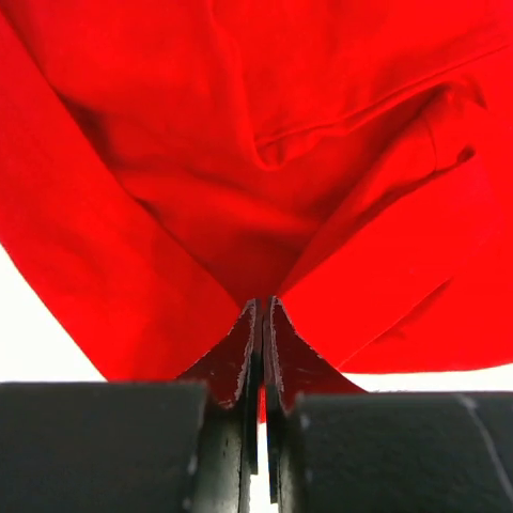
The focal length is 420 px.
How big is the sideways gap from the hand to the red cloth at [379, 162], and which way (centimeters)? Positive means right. 5.0
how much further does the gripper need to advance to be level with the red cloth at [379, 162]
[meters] 0.065
